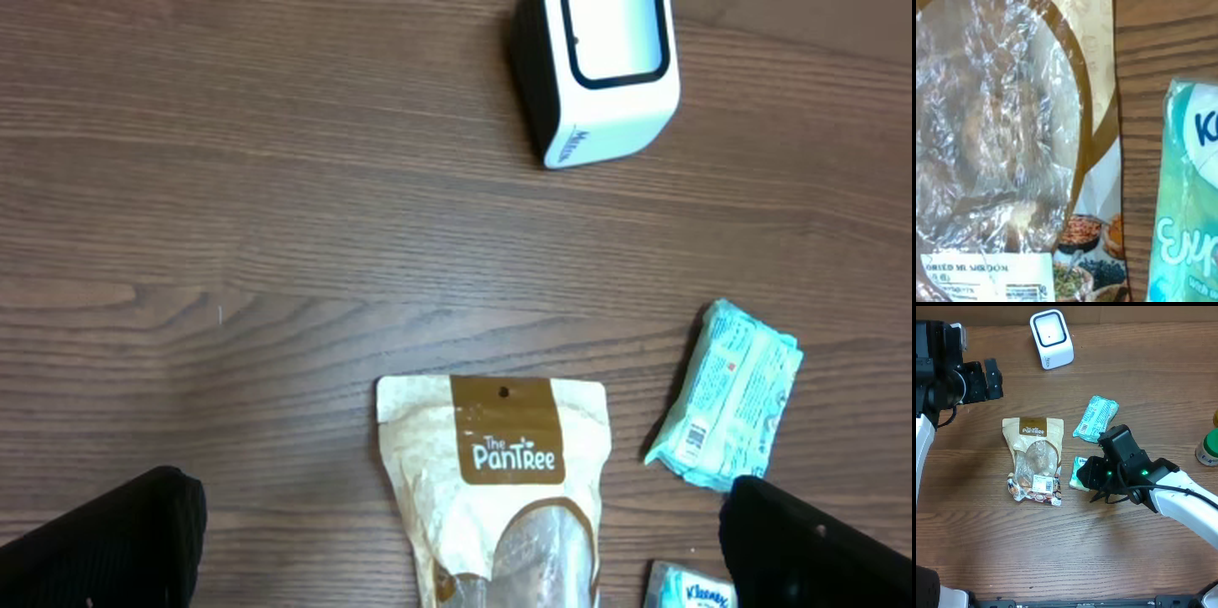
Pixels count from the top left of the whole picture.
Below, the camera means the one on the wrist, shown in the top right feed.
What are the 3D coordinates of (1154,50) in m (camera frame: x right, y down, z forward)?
(0.029, -0.033, 0.160)

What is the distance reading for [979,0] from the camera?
18.1cm

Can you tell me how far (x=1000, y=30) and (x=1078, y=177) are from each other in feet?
0.184

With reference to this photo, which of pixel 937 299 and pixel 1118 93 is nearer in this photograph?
pixel 1118 93

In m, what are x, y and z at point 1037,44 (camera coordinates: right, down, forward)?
(-0.009, -0.036, 0.174)

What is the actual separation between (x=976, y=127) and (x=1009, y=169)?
19 mm

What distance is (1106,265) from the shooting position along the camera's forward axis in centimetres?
17.2

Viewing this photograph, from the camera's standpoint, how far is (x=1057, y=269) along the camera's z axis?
0.173 meters

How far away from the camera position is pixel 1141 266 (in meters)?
0.170

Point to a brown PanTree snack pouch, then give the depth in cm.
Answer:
(963, 150), 18.9 cm

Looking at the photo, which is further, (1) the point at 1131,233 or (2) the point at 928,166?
(2) the point at 928,166

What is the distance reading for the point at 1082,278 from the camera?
0.563 feet

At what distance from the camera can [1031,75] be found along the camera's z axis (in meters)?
0.177

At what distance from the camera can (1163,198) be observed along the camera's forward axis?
12.8cm

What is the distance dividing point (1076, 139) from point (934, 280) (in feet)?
0.255

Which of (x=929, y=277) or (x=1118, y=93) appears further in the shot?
(x=929, y=277)

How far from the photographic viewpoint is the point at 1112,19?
0.555 ft
